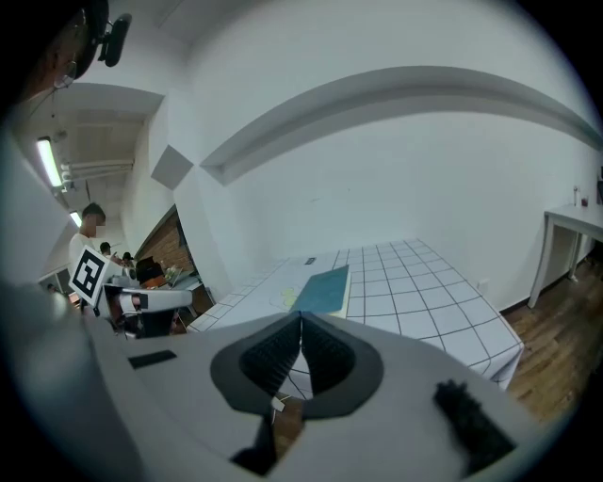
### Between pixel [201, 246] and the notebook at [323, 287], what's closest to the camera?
the notebook at [323, 287]

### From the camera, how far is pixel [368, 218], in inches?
25.2 inches

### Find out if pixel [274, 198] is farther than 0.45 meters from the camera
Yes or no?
yes

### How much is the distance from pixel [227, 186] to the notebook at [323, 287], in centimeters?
90.3 centimeters

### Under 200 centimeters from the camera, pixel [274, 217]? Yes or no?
yes

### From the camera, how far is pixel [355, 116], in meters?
0.518 meters

